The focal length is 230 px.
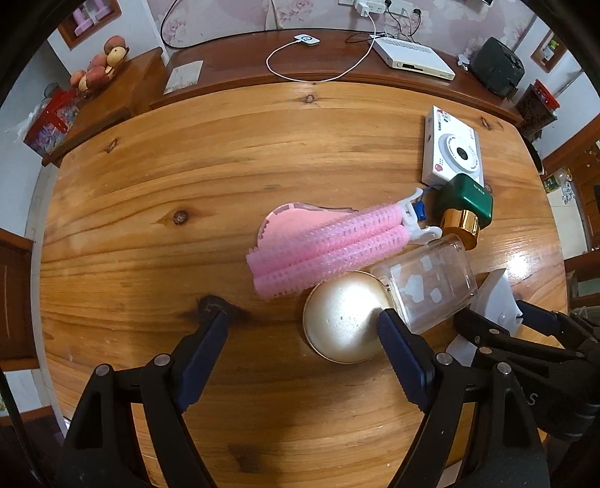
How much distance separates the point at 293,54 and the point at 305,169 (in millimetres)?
742

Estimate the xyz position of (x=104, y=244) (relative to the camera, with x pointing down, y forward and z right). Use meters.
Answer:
(-0.005, 0.136, -0.158)

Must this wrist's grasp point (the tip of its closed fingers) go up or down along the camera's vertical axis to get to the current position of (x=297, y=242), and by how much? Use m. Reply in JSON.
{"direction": "up", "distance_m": 0.038}

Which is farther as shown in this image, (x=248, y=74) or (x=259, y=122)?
(x=248, y=74)

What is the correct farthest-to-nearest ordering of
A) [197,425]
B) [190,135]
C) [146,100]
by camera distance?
[146,100]
[190,135]
[197,425]

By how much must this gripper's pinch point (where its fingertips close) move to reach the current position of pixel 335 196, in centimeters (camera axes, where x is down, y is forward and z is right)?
(-7.1, 2.1, 2.4)

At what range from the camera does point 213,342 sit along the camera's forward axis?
0.092 metres

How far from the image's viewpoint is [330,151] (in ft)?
0.523

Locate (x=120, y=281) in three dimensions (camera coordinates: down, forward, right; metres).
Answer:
(0.022, 0.131, -0.133)

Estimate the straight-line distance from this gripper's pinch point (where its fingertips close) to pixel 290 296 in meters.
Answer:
0.011

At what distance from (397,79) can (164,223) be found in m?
0.832

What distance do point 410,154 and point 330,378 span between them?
178mm

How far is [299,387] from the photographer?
0.123 meters

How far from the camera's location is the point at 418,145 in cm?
16.6

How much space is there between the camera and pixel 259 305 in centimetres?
13.4

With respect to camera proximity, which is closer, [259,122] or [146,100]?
[259,122]

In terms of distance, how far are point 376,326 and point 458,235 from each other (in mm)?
83

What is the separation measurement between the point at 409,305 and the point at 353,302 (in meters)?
0.034

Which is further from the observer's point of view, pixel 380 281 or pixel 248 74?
pixel 248 74

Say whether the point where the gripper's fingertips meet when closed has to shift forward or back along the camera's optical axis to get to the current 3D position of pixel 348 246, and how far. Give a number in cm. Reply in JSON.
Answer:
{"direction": "back", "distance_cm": 2.5}

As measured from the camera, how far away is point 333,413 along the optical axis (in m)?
0.120

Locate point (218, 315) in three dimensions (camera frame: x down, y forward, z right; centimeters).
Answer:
(3.1, 10.3, -3.9)

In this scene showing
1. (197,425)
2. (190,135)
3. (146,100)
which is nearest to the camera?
(197,425)

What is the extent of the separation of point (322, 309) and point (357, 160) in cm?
11.0

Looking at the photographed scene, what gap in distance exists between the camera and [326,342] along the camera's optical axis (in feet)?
0.380

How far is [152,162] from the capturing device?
153 mm

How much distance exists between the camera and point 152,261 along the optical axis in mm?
136
